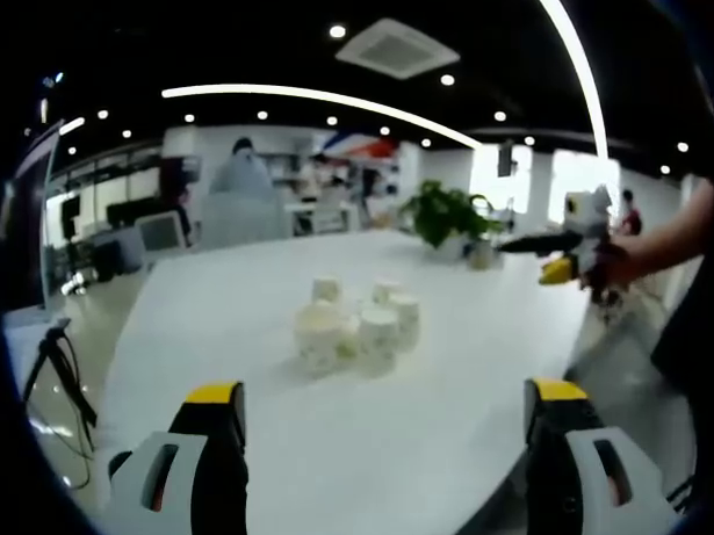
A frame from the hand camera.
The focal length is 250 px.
[INFO] the surface at x=207, y=165 distance from the white desk located at x=469, y=376: 5.193 m
[INFO] the surface at x=422, y=331 ↔ the surface at x=309, y=309 distance: 0.221 m
[INFO] the white desk located at x=469, y=376 distance from lens: 0.315 m
[INFO] estimated 3D distance, the surface at x=499, y=327 to the surface at x=190, y=312: 0.679 m
[INFO] the surface at x=309, y=309 depth (from camera): 0.345 m
